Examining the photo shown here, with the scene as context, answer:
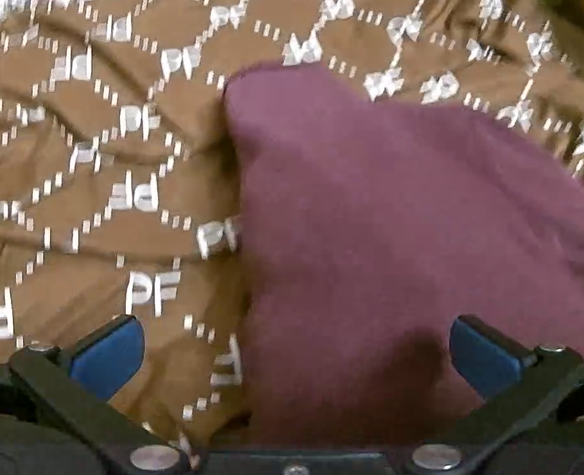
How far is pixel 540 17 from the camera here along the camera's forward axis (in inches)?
14.98

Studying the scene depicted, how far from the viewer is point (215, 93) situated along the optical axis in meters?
0.349

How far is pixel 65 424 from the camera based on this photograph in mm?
70

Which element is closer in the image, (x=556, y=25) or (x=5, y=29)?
(x=5, y=29)

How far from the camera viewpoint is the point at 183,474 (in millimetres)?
60

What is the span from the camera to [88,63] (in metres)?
0.337

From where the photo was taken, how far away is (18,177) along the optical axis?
28.3 cm

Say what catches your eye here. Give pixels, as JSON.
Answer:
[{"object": "small maroon garment", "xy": [407, 224]}]

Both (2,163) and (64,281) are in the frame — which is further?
(2,163)

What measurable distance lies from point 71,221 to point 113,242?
3.0cm

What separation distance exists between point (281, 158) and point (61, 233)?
5.51 inches

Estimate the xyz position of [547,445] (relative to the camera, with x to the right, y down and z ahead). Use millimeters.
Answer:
(37, 31, 59)

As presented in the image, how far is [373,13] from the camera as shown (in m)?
0.405

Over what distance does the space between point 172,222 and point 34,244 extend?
89 mm

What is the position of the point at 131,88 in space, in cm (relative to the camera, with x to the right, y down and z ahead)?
(-12.2, -11.2, 33.9)

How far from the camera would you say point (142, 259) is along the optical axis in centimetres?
27.7

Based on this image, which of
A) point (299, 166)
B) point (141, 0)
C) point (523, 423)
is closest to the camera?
point (523, 423)

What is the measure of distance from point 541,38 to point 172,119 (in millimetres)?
342
